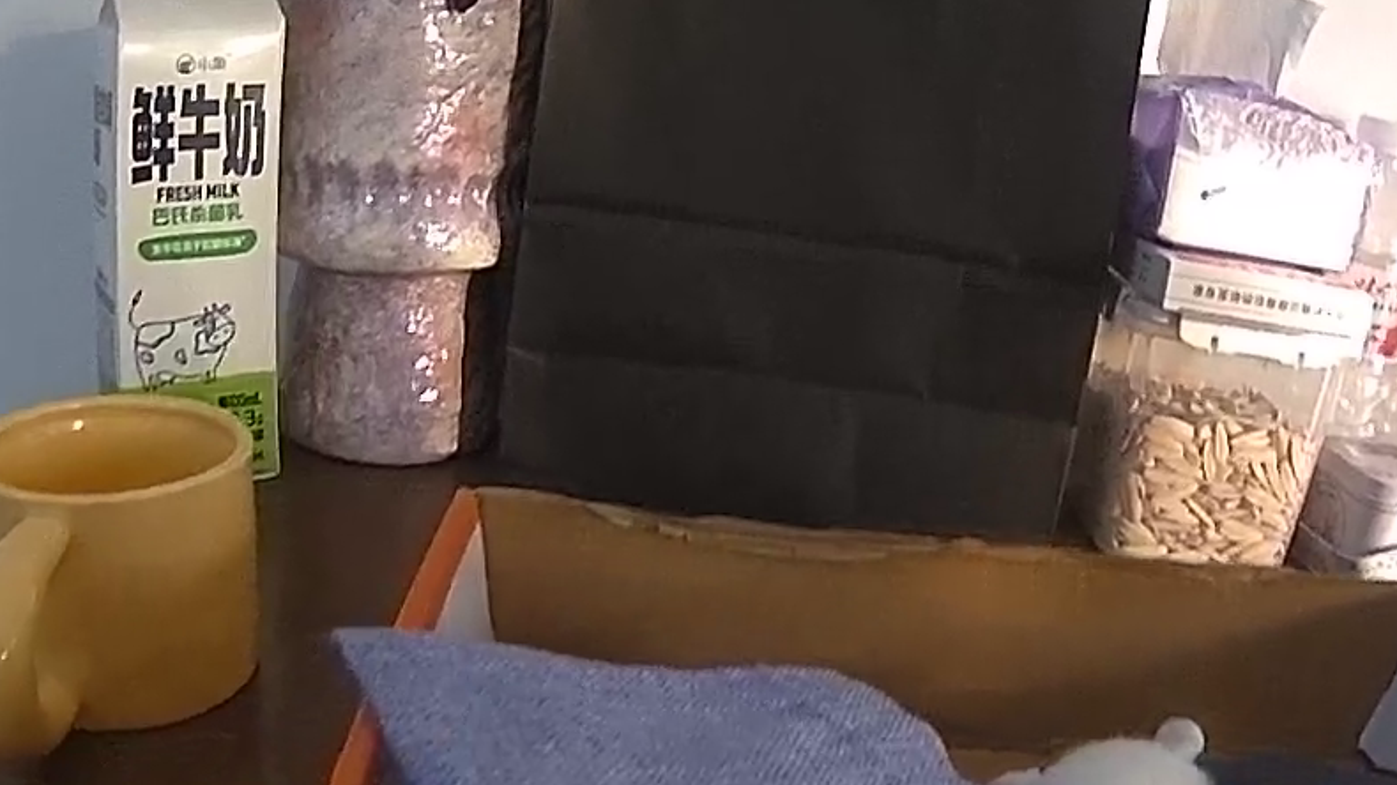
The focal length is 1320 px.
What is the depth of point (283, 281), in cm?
58.2
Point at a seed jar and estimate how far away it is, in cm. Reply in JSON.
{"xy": [1208, 451], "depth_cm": 57.7}
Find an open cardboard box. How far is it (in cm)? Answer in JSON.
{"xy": [945, 614], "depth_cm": 40.4}
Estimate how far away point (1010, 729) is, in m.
0.42
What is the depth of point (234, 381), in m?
0.52
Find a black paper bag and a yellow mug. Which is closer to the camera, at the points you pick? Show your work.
Black paper bag: pixel (839, 188), depth: about 54.6 cm
Yellow mug: pixel (112, 557), depth: about 33.2 cm
Comparison: 33.2 < 54.6
Closer to the camera: yellow mug
